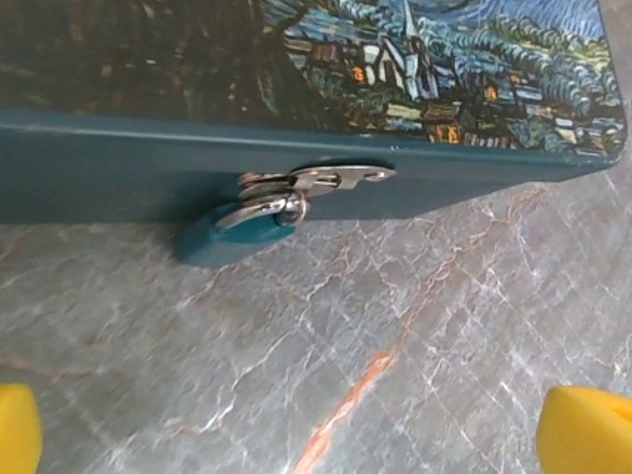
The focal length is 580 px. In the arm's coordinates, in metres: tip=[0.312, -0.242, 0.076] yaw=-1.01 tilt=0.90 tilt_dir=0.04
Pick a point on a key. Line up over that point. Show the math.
Key: pixel (232, 235)
Spot straight below the gripper: (154, 399)
Offset right in the picture ≈ 0.007 m
Offset up in the picture ≈ 0.038 m
Picture right, in the arm's axes = (cos(yaw), sin(yaw)) = (cos(-1.01), sin(-1.01)) = (0.532, -0.847)
Picture up, in the arm's axes = (-sin(yaw), cos(yaw)) = (0.847, 0.532)
Move = offset right * picture right + offset up * picture up = 0.007 * (0.532, -0.847) + 0.038 * (0.847, 0.532) = (0.036, 0.014) m
Target = tip + move = (0.312, -0.242) + (0.036, 0.014) = (0.348, -0.228) m
Distance to move = sqrt(0.036^2 + 0.014^2) = 0.039 m
Already lined up (within 0.02 m)? 0.039 >= 0.02, so no
